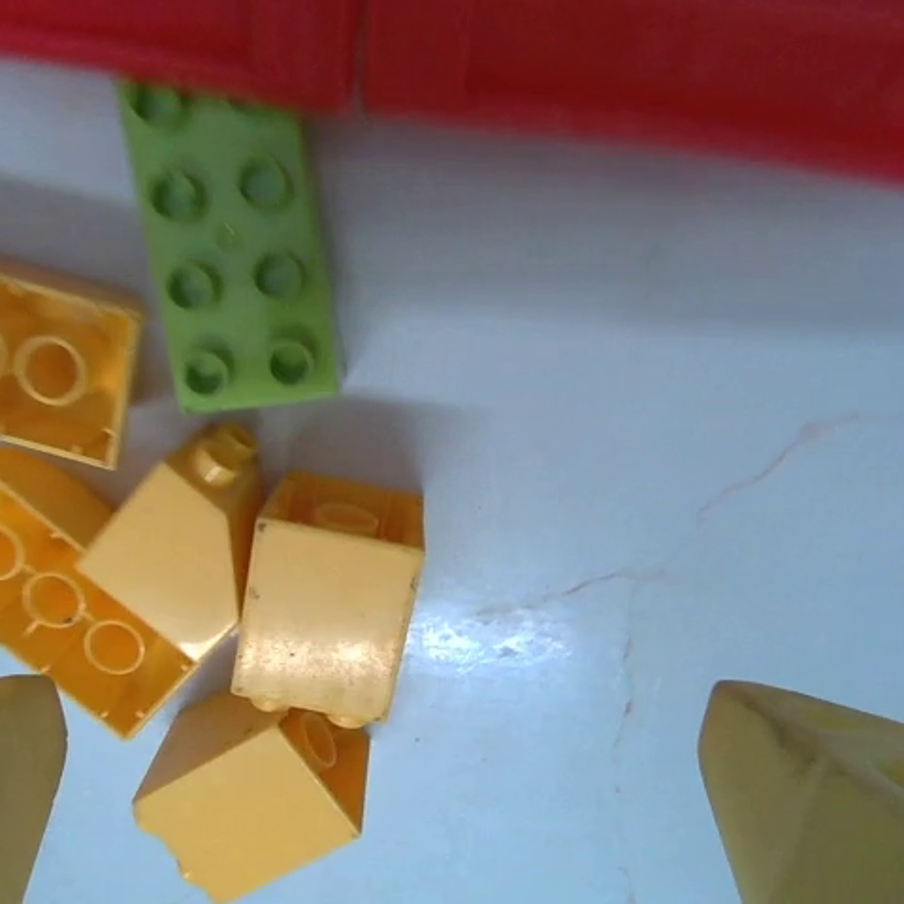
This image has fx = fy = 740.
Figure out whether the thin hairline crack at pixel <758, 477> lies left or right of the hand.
Right
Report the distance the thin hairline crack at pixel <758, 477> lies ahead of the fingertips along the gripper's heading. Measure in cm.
Approximately 7.4cm
